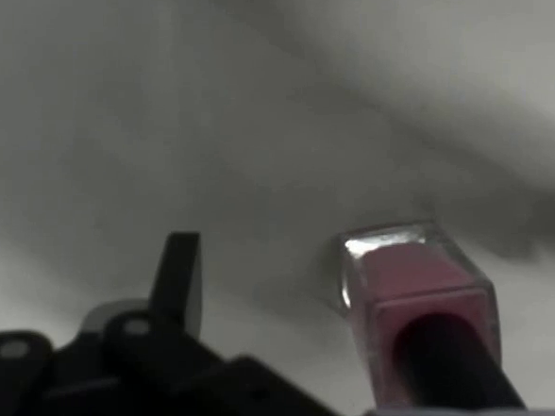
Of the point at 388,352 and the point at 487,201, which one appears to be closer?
the point at 388,352

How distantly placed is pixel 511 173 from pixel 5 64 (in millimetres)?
127

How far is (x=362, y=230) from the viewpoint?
179 millimetres

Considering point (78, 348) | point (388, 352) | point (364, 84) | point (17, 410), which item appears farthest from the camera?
point (364, 84)

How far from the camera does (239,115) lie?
0.554ft

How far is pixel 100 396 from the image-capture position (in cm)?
11.2

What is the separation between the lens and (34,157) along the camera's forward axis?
0.169m

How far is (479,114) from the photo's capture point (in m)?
0.172

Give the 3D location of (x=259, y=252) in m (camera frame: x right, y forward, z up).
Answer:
(-0.005, 0.179, -0.011)

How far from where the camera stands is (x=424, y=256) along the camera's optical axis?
0.534 feet

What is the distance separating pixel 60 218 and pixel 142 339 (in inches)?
2.82

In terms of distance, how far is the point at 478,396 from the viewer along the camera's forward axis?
125 millimetres

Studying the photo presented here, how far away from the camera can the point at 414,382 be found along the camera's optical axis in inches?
5.39

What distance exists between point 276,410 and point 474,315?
0.233 ft

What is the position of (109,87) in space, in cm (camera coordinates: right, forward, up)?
(-4.1, 16.5, 2.9)

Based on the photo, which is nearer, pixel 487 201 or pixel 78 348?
pixel 78 348

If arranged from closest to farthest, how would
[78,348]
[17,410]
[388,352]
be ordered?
[17,410] → [78,348] → [388,352]

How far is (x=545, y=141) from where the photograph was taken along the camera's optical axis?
0.573 ft

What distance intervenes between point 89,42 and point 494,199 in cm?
10.8

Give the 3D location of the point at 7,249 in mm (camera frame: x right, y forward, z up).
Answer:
(-69, 175, -10)

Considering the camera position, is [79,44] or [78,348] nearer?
[78,348]

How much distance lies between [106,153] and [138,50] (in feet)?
0.088

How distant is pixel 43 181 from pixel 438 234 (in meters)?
0.100
